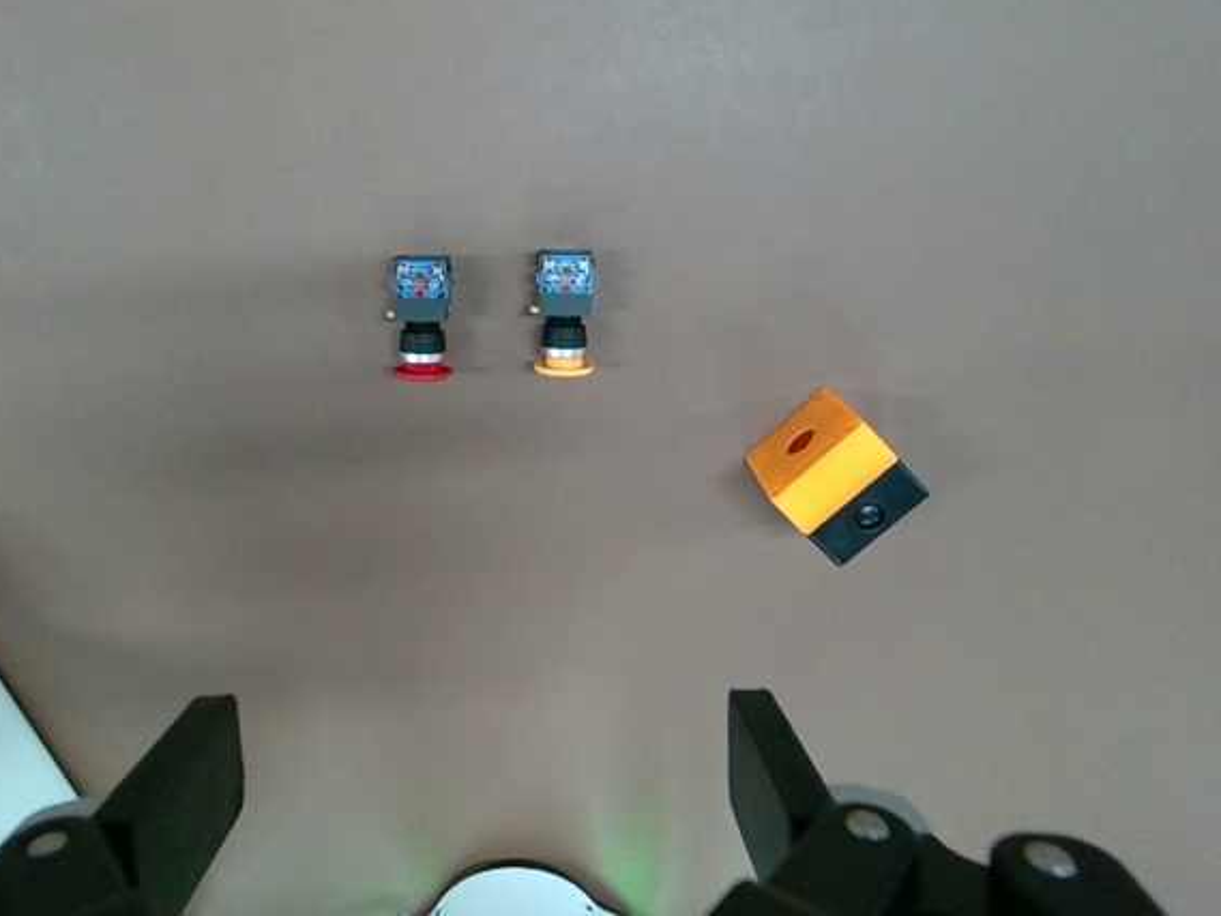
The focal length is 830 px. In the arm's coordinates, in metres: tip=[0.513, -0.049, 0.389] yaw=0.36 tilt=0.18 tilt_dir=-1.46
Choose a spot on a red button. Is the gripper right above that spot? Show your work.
Red button: pixel (419, 316)
Where the gripper would land: (541, 327)
Gap right in the picture: about -0.075 m
Gap up in the picture: about 0.011 m
Picture right, in the arm's axes = (cos(yaw), sin(yaw)) = (cos(0.36), sin(0.36)) = (0.936, 0.352)
Picture up, in the arm's axes = (-sin(yaw), cos(yaw)) = (-0.352, 0.936)
Move = gap right * picture right + gap up * picture up = -0.075 * (0.936, 0.352) + 0.011 * (-0.352, 0.936) = (-0.074, -0.016) m
Target = tip + move = (0.513, -0.049) + (-0.074, -0.016) = (0.439, -0.065) m
Distance to move = sqrt((-0.074)^2 + (-0.016)^2) = 0.076 m
Lined up (within 0.02 m)? 0.076 >= 0.02, so no
